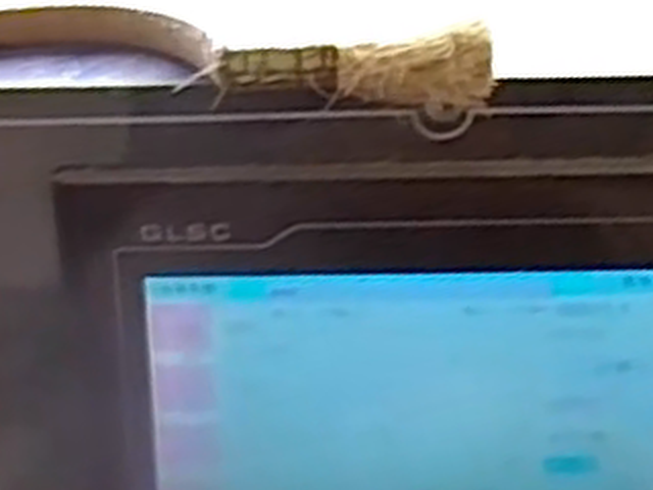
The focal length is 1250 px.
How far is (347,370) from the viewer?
14.87 inches

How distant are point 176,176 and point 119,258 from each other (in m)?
0.03

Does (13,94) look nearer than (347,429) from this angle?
Yes

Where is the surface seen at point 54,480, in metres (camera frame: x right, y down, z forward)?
(-0.086, 0.074, 0.393)

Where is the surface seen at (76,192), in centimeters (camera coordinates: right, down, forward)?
(-7.1, -1.5, 34.9)

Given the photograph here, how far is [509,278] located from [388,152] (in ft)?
0.17

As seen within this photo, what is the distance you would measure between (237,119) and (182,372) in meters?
0.08

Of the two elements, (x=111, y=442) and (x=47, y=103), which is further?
(x=111, y=442)

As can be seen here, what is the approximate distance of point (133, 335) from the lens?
14.59 inches

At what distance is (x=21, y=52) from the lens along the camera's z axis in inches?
13.88

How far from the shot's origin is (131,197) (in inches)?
13.63

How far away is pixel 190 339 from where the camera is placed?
1.217 ft

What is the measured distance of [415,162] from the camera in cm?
35.4

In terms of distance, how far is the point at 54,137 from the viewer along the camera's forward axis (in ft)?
1.14

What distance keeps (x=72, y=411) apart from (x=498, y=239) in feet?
0.45

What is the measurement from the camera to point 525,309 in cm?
37.1

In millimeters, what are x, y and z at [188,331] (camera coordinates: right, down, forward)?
(-41, 26, 370)

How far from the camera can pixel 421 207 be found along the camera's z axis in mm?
355

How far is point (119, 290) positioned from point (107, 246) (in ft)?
0.05
